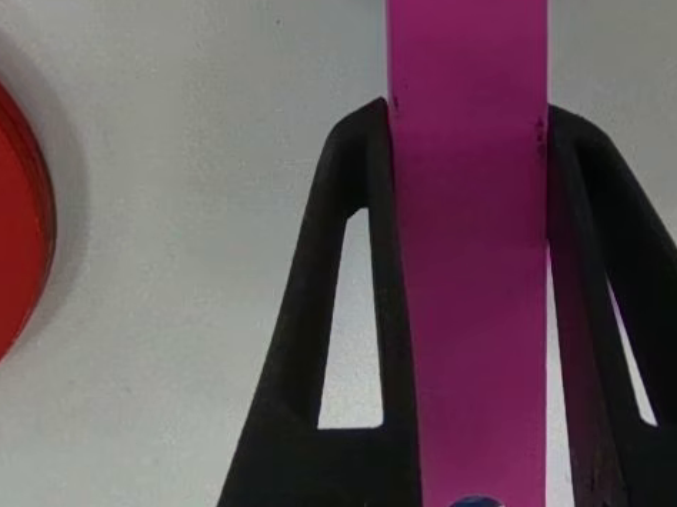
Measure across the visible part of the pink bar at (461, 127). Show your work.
True span ≈ 2.0 cm
Opposite edges: (390, 128), (547, 126)
Span in the image = √((547 - 390)² + (128 - 126)²) = 157 px
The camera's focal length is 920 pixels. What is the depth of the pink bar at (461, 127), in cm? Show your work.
Depth = focal length × true span / span in the image = 920 × 2.0 / 157 = 11.7 cm
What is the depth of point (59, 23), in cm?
13.5
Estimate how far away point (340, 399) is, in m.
0.161
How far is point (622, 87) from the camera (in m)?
0.142
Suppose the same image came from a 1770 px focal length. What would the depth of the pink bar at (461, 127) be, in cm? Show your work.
Depth = focal length × true span / span in the image = 1770 × 2.0 / 157 = 22.5 cm
